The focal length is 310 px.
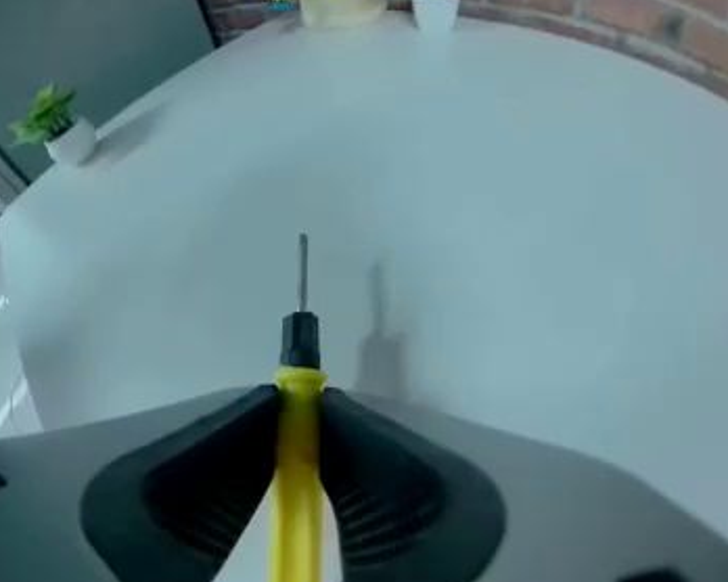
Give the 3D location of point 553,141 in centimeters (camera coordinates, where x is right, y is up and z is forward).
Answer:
(14.3, 10.2, 20.6)

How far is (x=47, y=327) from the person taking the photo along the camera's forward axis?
0.16 m

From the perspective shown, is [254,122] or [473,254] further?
[254,122]

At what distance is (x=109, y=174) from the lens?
9.13 inches

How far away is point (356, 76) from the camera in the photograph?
0.27 m

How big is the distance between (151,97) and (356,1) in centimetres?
30.6

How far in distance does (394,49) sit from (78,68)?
1.705 ft

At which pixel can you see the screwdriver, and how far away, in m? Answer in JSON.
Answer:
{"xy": [296, 486], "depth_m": 0.108}

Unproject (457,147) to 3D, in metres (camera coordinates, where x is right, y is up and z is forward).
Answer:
(0.068, 0.097, 0.208)

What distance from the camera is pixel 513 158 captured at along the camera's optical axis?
20.0 cm

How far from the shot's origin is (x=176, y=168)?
0.22 m

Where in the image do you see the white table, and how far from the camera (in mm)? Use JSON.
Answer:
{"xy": [567, 235], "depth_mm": 169}

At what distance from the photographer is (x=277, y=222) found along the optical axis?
18.7cm

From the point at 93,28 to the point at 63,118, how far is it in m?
0.29

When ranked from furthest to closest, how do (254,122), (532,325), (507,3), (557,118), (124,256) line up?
(507,3)
(254,122)
(557,118)
(124,256)
(532,325)

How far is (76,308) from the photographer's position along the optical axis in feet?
0.54

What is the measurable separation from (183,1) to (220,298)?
668 mm

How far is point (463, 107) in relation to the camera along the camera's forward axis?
0.23m

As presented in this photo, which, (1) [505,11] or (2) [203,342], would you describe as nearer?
(2) [203,342]
